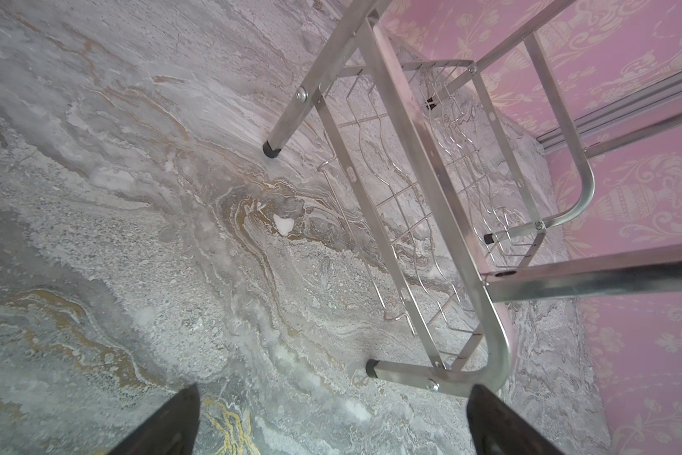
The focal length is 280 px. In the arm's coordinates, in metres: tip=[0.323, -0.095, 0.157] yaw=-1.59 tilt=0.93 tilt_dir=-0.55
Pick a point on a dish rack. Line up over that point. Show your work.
Dish rack: at (455, 244)
Going straight down, the gripper lands at: (227, 364)
Offset right in the image ≈ 0.078 m
Offset up in the image ≈ 0.064 m
Image right, in the arm's axes = (cos(yaw), sin(yaw)) = (cos(-1.59), sin(-1.59)) = (-0.019, -1.000)
Image up, in the arm's axes = (-sin(yaw), cos(yaw)) = (1.000, -0.019)
Move = offset right × image right + offset up × image up = 0.078 × (-0.019, -1.000) + 0.064 × (1.000, -0.019) = (0.063, -0.079) m
Target = tip + move = (0.323, -0.095) + (0.063, -0.079) = (0.386, -0.174) m
Distance to move = √(0.063² + (-0.079)²) = 0.101 m
Already lined up (within 0.02 m)? 0.101 ≥ 0.02, so no
